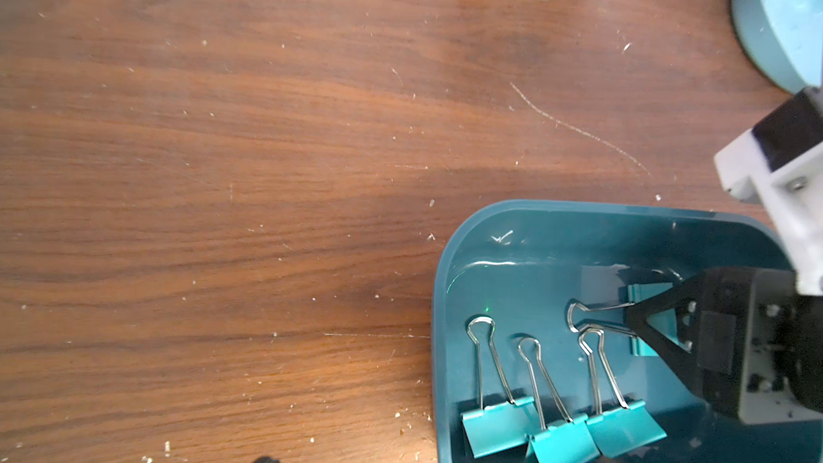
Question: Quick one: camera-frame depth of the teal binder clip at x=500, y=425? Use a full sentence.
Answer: In this image, the depth of the teal binder clip at x=500, y=425 is roughly 20.9 cm.

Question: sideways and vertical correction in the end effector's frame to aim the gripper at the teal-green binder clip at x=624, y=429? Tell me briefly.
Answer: It's 13.1 cm right and 10.4 cm down.

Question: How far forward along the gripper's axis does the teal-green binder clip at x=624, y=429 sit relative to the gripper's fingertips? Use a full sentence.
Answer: To be level with the teal-green binder clip at x=624, y=429, the gripper must still advance 9.5 cm.

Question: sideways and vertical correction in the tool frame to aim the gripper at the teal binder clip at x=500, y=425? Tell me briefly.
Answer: It's 4.2 cm right and 8.7 cm down.

